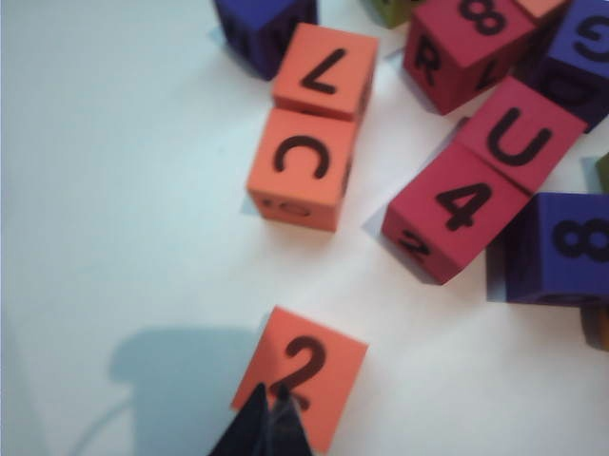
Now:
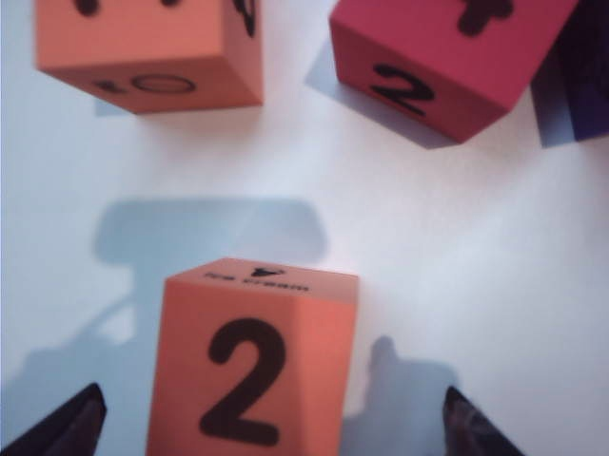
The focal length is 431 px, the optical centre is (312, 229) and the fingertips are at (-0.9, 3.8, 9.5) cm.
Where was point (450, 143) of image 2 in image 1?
[435, 283]
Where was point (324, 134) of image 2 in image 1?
[364, 260]
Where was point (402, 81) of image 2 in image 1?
[415, 242]
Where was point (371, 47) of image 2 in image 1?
[404, 222]
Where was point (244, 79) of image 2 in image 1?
[335, 218]
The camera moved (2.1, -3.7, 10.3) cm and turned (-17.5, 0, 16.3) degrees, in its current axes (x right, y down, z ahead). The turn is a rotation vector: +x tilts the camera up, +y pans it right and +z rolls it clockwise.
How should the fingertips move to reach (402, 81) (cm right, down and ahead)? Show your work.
In image 1: (415, 242)
Lens distortion: small
Without the rotation = (415, 242) rotated by (17.5, 0, -16.3) degrees = (400, 77)
Shift in y = 77 − 81 = -4 px, too small to triangulate
Depth by eye ≈ 12.1 cm
Right of the camera = (x − centre x) × depth / focal length = (402 − 312) × 12.1 / 431 = 2.5 cm
Down from the camera = (y − centre y) × depth / focal length = (81 − 229) × 12.1 / 431 = -4.2 cm
From the fingertips = (right, down, depth) − fingertips = (2.5, -4.2, 12.1) − (-0.9, 3.8, 9.5) = (3.4, -8.0, 2.6) cm
Between the fingers? no
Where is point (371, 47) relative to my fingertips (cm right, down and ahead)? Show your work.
In image 1: (404, 222)
Lens distortion: small, but there's too little parallax to triangulate reliably
Depth by eye ≈ 10.9 cm
Right of the camera = (x − centre x) × depth / focal length = (371 − 312) × 10.9 / 431 = 1.5 cm
Down from the camera = (y − centre y) × depth / focal length = (47 − 229) × 10.9 / 431 = -4.6 cm
From the fingertips = (right, down, depth) − fingertips = (1.5, -4.6, 10.9) − (-0.9, 3.8, 9.5) = (2.4, -8.4, 1.4) cm
Between the fingers? no
